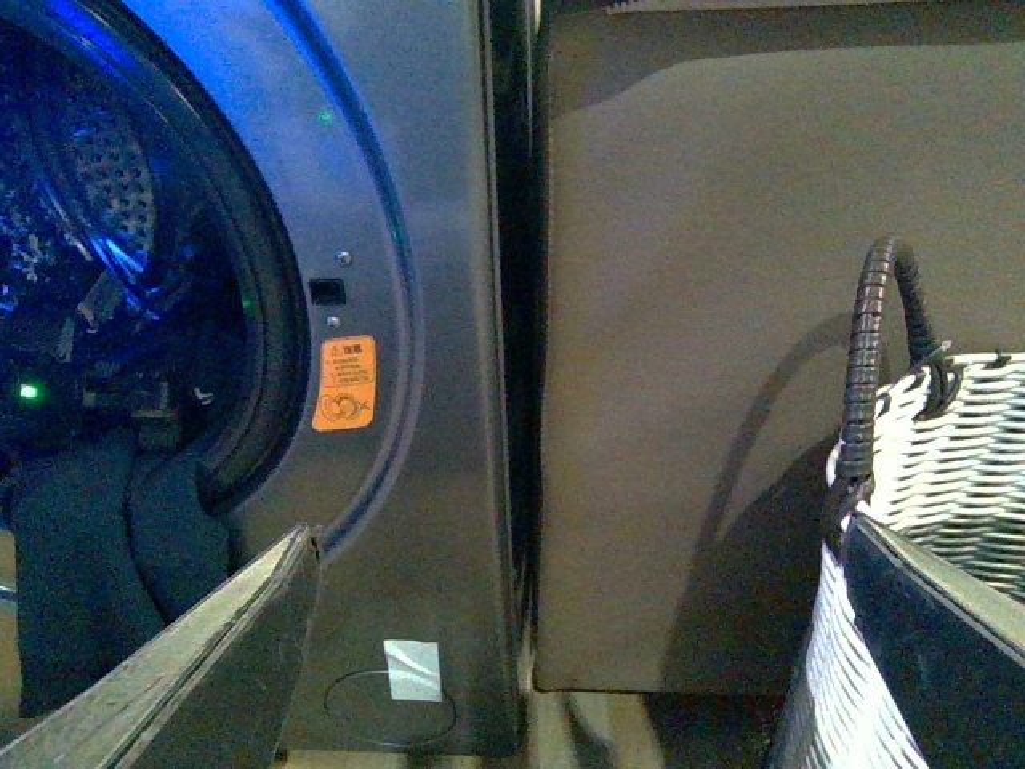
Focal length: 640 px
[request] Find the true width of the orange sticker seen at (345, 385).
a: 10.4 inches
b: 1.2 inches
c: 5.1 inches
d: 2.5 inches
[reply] b
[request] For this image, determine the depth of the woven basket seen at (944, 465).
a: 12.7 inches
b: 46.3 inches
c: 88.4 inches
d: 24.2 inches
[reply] a
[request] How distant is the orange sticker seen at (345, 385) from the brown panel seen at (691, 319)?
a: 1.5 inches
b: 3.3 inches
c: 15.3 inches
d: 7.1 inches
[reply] d
